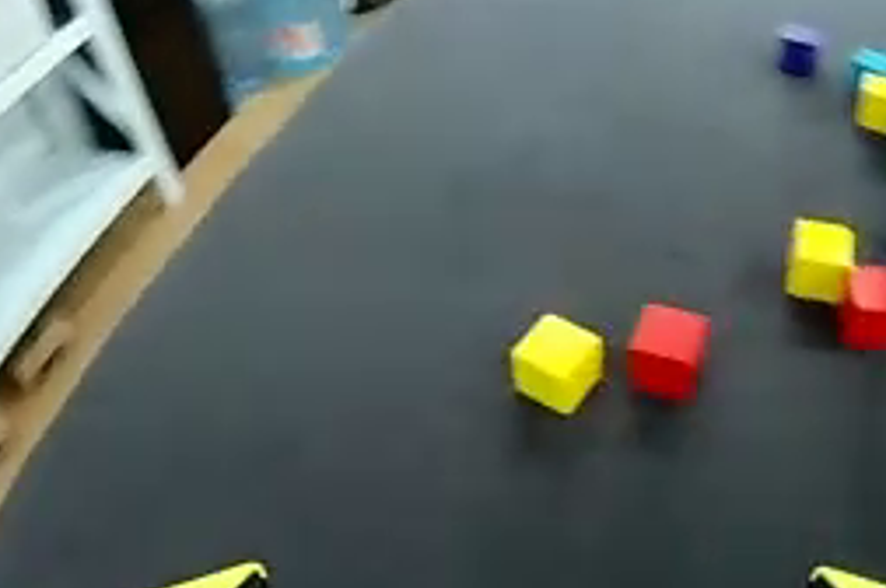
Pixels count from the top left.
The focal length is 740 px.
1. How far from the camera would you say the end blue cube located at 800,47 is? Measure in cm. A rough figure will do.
53 centimetres
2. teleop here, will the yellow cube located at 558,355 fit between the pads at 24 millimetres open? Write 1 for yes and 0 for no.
0
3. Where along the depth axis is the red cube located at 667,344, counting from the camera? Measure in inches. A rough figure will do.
13 inches
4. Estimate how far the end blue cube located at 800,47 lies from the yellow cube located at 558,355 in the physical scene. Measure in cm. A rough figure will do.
36 centimetres
